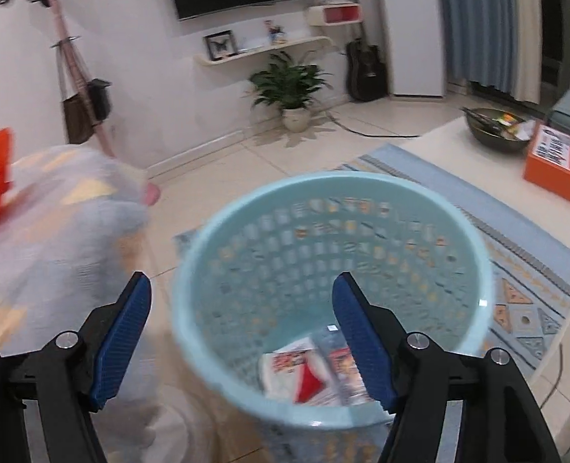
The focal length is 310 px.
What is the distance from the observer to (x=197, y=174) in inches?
72.35

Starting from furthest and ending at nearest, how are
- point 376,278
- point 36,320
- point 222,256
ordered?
1. point 376,278
2. point 222,256
3. point 36,320

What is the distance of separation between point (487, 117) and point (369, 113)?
56.56 inches

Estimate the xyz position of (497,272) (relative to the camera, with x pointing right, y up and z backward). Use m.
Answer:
(0.425, -0.090, -0.507)

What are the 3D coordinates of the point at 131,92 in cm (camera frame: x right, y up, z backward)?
(-90.5, 82.9, -155.1)

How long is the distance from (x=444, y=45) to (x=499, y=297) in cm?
236.9

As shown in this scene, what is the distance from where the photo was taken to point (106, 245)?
0.664 feet

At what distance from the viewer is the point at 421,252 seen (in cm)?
33.1

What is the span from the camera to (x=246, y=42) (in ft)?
5.80

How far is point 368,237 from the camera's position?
0.38m

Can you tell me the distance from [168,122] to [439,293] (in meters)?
1.88

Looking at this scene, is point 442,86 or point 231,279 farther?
point 442,86

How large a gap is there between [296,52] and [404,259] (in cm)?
209.3

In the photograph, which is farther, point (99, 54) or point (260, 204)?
point (99, 54)

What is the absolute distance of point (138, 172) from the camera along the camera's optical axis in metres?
0.33

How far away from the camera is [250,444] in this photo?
358mm

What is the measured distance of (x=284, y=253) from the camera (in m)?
0.39

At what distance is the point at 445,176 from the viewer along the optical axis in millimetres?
759

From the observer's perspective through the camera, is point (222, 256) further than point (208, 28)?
No

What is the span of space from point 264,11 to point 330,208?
6.480ft

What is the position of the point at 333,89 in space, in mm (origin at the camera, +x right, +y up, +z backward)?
(412, 1125, -2291)

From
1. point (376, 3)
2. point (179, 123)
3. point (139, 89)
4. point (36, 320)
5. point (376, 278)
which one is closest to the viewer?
point (36, 320)

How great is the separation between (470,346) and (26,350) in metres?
0.28
